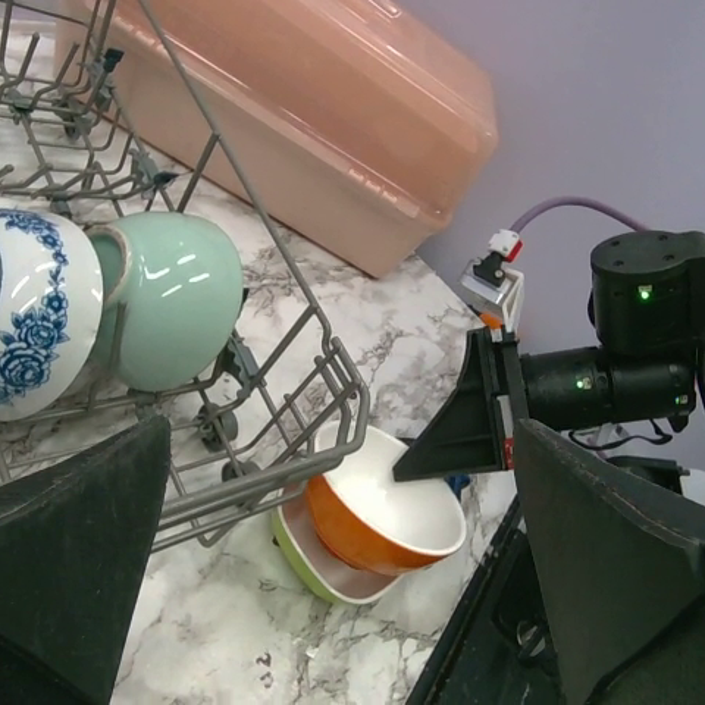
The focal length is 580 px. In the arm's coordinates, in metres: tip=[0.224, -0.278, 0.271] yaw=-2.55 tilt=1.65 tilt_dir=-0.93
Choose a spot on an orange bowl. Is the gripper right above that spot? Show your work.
Orange bowl: at (359, 525)
Spot straight below the gripper: (103, 690)
Offset right in the picture ≈ 0.094 m
Offset up in the picture ≈ 0.074 m
Picture right, in the arm's axes = (cos(yaw), sin(yaw)) = (cos(-2.55), sin(-2.55)) = (-0.830, -0.558)
Picture up, in the arm's axes = (-sin(yaw), cos(yaw)) = (0.558, -0.830)
Move = offset right × picture right + offset up × picture up = 0.094 × (-0.830, -0.558) + 0.074 × (0.558, -0.830) = (-0.037, -0.114) m
Target = tip + move = (0.224, -0.278) + (-0.037, -0.114) = (0.187, -0.392) m
Length of the move = √((-0.037)² + (-0.114)²) = 0.120 m
Lined up (within 0.02 m)? 0.120 ≥ 0.02, so no
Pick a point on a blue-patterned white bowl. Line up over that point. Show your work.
Blue-patterned white bowl: at (16, 278)
Spot straight below the gripper: (103, 690)
Offset right in the picture ≈ -0.113 m
Offset up in the picture ≈ 0.129 m
Picture right, in the arm's axes = (cos(yaw), sin(yaw)) = (cos(-2.55), sin(-2.55)) = (-0.830, -0.558)
Picture up, in the arm's axes = (-sin(yaw), cos(yaw)) = (0.558, -0.830)
Move = offset right × picture right + offset up × picture up = -0.113 × (-0.830, -0.558) + 0.129 × (0.558, -0.830) = (0.166, -0.044) m
Target = tip + move = (0.224, -0.278) + (0.166, -0.044) = (0.390, -0.322) m
Length of the move = √(0.166² + (-0.044)²) = 0.172 m
Already lined up (within 0.02 m)? 0.172 ≥ 0.02, so no
